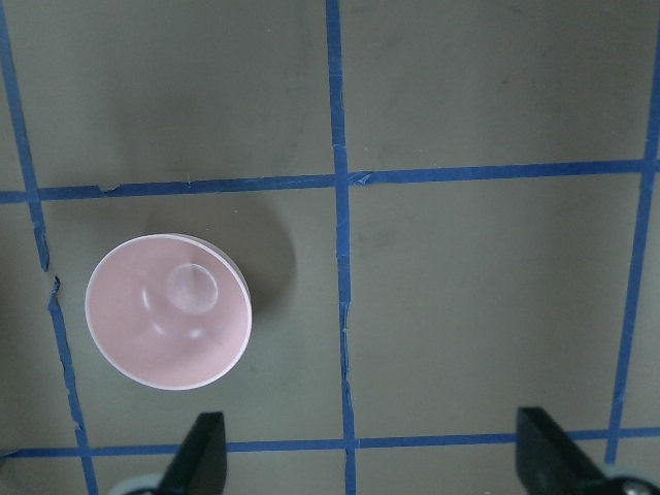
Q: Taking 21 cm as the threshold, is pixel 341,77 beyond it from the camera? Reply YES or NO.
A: YES.
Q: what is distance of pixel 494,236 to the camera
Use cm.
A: 37.9
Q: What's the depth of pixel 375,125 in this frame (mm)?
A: 358
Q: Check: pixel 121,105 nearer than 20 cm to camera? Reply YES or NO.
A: NO.
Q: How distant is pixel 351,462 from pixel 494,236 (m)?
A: 0.240
